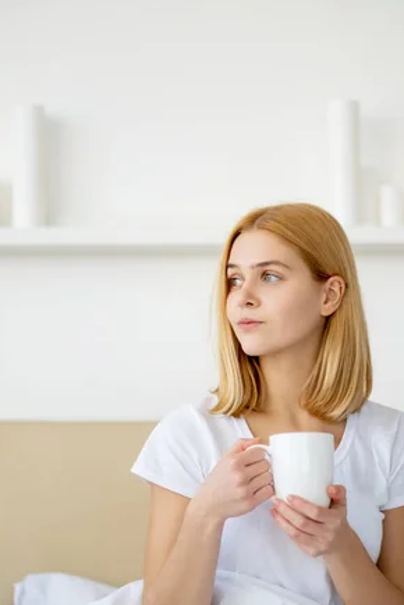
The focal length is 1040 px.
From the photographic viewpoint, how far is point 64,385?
2160mm

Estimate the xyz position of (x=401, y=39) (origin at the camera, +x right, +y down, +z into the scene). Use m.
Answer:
(0.43, -0.56, 2.25)

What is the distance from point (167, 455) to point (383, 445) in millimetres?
304

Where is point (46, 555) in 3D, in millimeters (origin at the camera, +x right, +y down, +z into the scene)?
(-301, 492, 2015)

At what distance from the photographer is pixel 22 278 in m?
2.18

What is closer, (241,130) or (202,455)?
(202,455)

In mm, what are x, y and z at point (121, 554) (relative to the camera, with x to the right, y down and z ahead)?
(-155, 487, 2003)

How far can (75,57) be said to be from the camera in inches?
88.5

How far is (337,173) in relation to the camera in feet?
6.99

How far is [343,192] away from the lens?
2120 mm

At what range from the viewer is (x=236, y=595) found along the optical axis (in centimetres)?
130

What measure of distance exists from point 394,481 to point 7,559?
899 mm

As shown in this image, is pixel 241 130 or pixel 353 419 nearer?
pixel 353 419

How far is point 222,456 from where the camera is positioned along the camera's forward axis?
53.9 inches

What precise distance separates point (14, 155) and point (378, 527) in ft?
3.85

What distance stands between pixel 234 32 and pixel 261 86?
5.2 inches

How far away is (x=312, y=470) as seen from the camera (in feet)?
3.91

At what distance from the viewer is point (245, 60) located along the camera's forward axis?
225cm

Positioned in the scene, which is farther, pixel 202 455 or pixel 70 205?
pixel 70 205

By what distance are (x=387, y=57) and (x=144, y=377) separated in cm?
86

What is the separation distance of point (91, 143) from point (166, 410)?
0.59 meters
